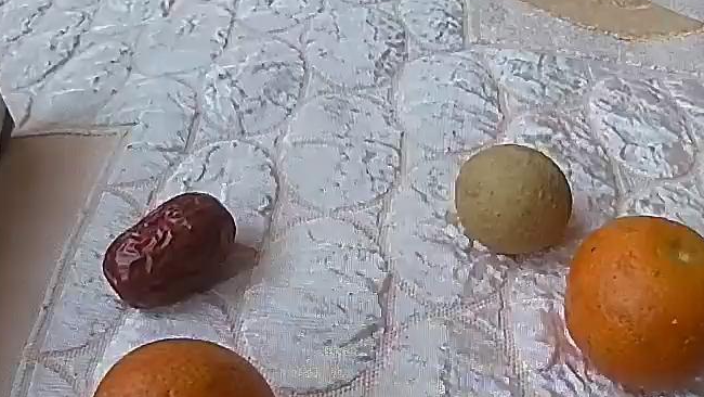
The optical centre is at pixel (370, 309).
so where's the red date relative to the camera? x, y, z please, in millimetres, axes x right, y down, z forward.
(-39, -6, 130)
